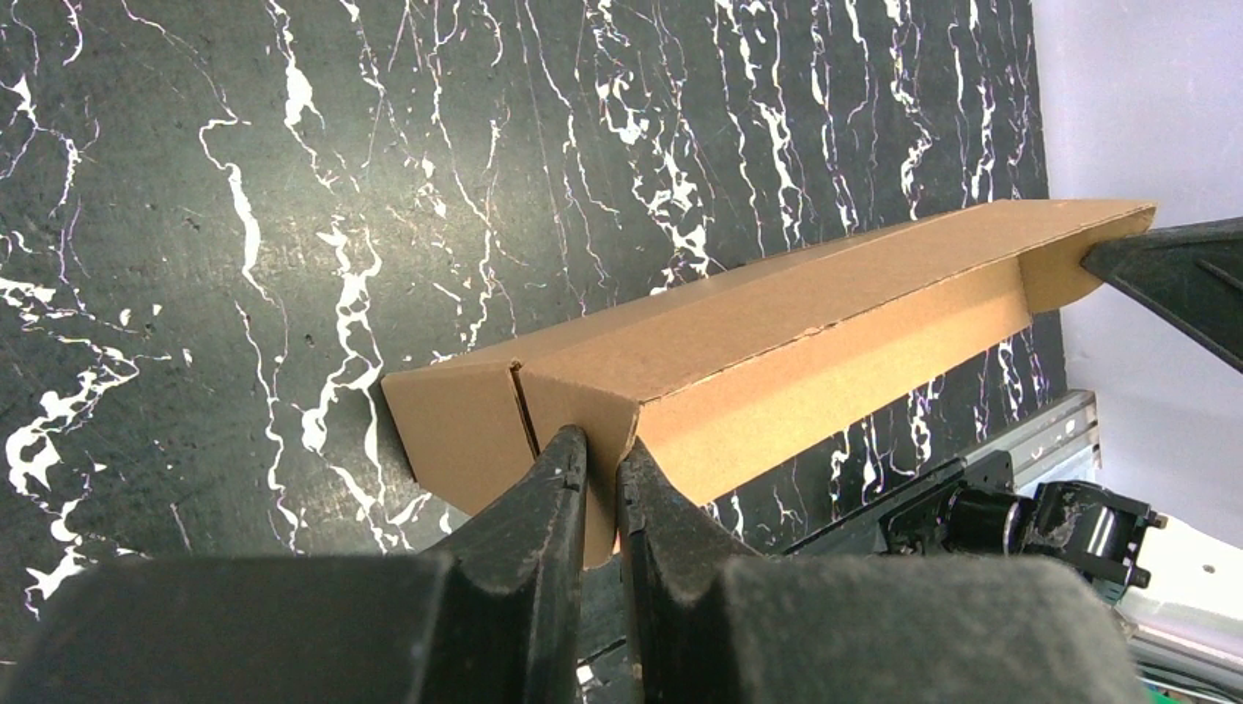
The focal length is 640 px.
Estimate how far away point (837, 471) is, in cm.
51.0
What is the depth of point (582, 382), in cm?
14.9
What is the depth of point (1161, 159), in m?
0.618
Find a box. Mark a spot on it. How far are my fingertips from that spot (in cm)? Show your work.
Where the fingertips would meet: pixel (599, 433), depth: about 14.9 cm
Box: pixel (696, 365), depth: about 15.3 cm
Ahead = object depth - fingertip depth = 15.3 - 14.9 = 0.4 cm
Right of the fingertips: about 2.3 cm
Down from the fingertips: about -1.6 cm
Distance = sqrt(ahead^2 + right^2 + down^2) = sqrt(0.4^2 + 2.3^2 + (-1.6)^2) = 2.8 cm
